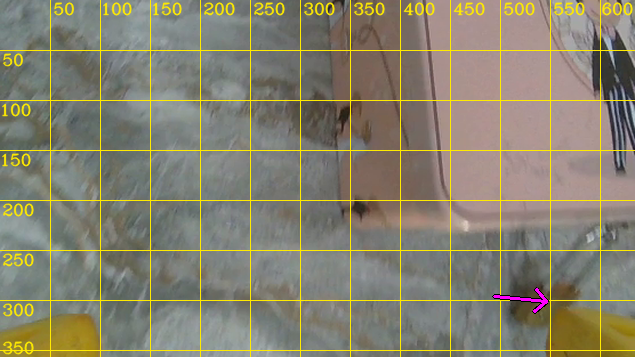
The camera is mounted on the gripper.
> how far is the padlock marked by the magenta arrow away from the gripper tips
Around 0.201 m to the padlock marked by the magenta arrow.
